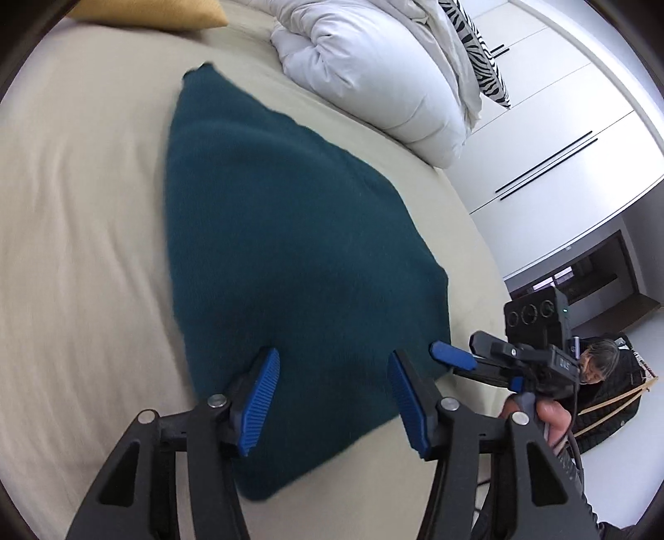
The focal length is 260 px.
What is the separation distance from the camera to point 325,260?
0.497 feet

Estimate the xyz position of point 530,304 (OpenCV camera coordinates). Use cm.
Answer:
(22.2, 2.6, 22.2)

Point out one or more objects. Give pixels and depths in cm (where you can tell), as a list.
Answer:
- dark teal knitted garment (290, 232): 14.2 cm
- white duvet (373, 70): 30.9 cm
- zebra-striped pillow (477, 54)
- beige bed sheet (83, 232)

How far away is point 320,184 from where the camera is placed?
0.178 meters

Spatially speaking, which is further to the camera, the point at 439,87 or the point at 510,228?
the point at 510,228

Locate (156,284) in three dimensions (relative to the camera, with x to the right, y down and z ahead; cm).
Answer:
(-9.0, 0.2, 10.6)

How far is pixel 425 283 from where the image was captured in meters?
0.230

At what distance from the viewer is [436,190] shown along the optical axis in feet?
1.930

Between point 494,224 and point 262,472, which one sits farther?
point 494,224

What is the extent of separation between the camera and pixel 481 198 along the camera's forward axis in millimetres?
1329

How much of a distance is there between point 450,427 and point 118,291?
0.148m

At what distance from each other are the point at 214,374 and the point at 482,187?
1681mm

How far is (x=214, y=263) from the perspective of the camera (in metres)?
0.114

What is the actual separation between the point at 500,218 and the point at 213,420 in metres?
1.665

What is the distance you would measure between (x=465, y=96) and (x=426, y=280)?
2.002ft

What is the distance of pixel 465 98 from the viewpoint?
48.1 centimetres

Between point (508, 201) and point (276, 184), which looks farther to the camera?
point (508, 201)

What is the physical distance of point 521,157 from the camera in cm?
108.4
